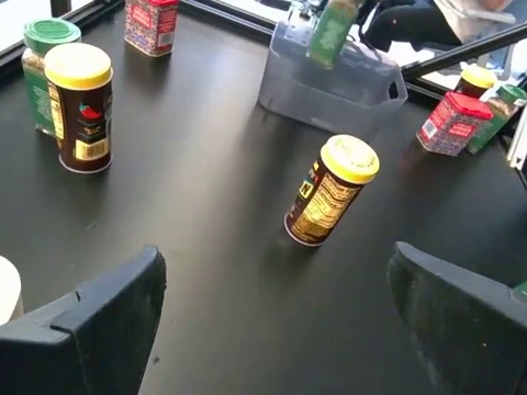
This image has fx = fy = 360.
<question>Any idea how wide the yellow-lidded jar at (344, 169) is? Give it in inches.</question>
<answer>Looks like 2.0 inches.</answer>
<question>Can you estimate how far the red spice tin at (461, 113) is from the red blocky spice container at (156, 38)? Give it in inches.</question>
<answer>20.5 inches</answer>
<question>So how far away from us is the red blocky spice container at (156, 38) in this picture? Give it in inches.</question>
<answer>Approximately 22.8 inches.</answer>
